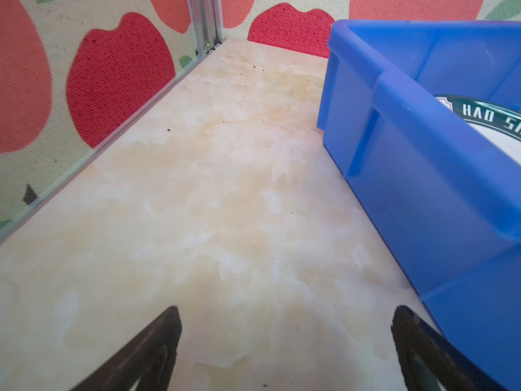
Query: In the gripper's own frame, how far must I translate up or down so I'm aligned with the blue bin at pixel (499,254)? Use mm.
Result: up: 25
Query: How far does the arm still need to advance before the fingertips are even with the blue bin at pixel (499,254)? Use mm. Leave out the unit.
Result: 7
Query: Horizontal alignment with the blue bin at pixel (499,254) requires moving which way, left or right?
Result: right
